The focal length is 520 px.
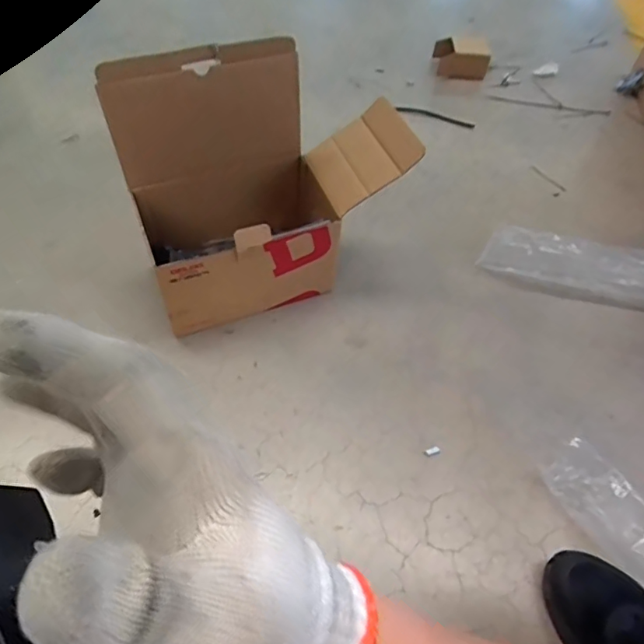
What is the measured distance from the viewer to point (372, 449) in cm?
72.8

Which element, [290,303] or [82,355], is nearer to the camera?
[82,355]

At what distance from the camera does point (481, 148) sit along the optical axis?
1.17m

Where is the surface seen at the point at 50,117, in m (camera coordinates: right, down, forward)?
(-0.635, -0.479, 1.208)

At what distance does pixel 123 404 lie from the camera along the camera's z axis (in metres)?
0.17

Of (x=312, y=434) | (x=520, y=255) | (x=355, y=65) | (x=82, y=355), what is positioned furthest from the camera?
(x=355, y=65)

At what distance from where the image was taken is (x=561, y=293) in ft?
3.19

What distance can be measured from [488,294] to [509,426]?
236 millimetres

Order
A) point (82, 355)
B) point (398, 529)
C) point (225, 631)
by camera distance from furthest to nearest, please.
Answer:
1. point (398, 529)
2. point (82, 355)
3. point (225, 631)

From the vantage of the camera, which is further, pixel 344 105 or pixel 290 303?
pixel 344 105

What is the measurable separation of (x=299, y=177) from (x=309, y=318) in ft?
0.78

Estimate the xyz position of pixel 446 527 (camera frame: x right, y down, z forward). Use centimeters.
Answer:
(16.2, 26.7, 67.1)

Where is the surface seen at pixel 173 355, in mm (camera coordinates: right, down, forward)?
(-228, 51, 796)

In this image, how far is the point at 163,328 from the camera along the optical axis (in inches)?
32.91

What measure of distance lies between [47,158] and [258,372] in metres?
0.68

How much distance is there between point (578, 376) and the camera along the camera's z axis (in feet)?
2.71

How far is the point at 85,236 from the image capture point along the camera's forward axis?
2.998ft

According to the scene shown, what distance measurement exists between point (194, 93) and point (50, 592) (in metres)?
0.71

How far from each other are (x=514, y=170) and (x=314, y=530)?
90.3 centimetres

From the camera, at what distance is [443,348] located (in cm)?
81.9

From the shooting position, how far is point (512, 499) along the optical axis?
0.70 m

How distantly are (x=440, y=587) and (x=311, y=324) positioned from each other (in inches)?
16.48

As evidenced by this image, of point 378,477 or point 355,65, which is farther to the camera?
point 355,65
